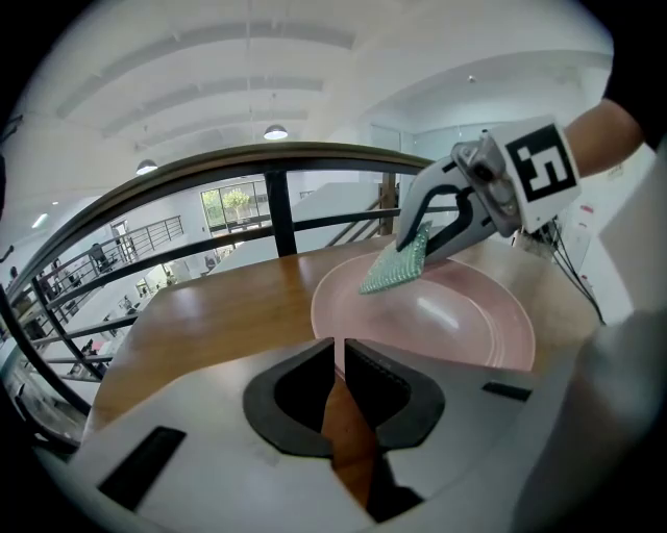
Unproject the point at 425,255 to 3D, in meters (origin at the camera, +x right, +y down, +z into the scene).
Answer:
(0.101, -0.012, 0.172)

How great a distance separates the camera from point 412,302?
20.5 centimetres

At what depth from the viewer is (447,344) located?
0.143 metres

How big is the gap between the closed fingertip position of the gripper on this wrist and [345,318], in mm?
74

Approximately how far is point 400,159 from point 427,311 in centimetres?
55.5

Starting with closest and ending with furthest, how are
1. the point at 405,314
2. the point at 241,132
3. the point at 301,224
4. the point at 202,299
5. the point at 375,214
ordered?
the point at 405,314, the point at 202,299, the point at 301,224, the point at 375,214, the point at 241,132

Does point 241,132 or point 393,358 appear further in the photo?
point 241,132

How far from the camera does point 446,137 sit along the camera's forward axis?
2.519 meters

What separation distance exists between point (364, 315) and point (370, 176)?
2.809m

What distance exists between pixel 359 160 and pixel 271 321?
498mm

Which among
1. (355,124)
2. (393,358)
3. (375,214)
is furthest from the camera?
(355,124)

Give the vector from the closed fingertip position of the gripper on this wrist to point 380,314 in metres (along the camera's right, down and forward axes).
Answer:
(0.044, 0.008, 0.080)

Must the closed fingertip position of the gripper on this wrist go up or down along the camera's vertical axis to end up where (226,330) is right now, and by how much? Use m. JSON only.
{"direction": "down", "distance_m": 0.030}

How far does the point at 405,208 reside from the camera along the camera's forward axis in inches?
6.46

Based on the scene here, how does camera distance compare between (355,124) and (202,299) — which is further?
(355,124)

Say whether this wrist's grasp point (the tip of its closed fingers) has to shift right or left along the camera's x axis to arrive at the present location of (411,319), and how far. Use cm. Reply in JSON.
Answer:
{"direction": "right", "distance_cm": 8.1}

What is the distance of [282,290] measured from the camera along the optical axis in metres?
0.251

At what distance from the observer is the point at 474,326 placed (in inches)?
5.92

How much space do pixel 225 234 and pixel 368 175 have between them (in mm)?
2626

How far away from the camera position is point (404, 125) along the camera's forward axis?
2.891 metres

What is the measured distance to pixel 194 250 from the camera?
0.351 meters

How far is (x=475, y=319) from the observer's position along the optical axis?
0.520 ft

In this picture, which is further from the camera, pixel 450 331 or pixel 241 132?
pixel 241 132

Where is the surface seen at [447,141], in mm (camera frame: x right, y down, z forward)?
(2395, -2771, 2538)

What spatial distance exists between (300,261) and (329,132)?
4423 millimetres

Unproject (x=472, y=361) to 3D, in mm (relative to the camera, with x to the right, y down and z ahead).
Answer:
(134, 96, 116)

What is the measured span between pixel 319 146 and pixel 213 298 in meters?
0.442
